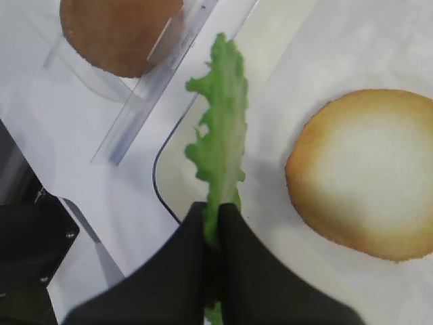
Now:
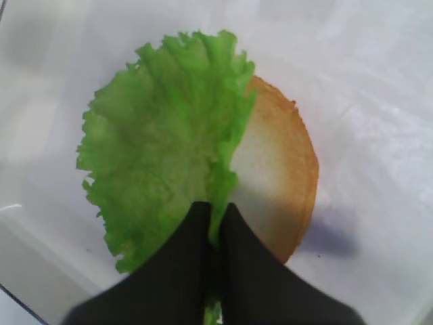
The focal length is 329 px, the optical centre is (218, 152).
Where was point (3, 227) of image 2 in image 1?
[182, 187]
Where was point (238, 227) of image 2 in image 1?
on the gripper
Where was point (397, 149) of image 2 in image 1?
out of view
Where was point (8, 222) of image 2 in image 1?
[186, 184]
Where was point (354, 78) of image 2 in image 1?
out of view
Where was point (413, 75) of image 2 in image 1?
out of view
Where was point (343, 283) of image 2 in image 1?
out of view
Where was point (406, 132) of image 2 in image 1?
out of view
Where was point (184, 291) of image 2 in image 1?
on the gripper
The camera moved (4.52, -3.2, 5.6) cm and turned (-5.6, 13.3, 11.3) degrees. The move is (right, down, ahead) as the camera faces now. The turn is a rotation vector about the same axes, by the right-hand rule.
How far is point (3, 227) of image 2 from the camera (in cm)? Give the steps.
Same point in image 1: (182, 187)
Lens distortion: small
Corrected for the turn = (182, 187) rotated by (5.6, -13.3, -11.3) degrees = (107, 170)
Parallax in x = 107 - 3 = 104 px
Pixels from centre = 107 - 218 = -111 px
Depth = (focal length × move right - pixels from centre × move ahead) / parallax = (329 × 4.52 - (-111) × 5.6) / 104 = (1487.08 - (-621.6)) / 104 = 2108.68 / 104 = 20.3 cm
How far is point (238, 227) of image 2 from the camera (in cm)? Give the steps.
Same point in image 1: it moves with the camera, so can't triangulate
Depth by eye ≈ 9.7 cm
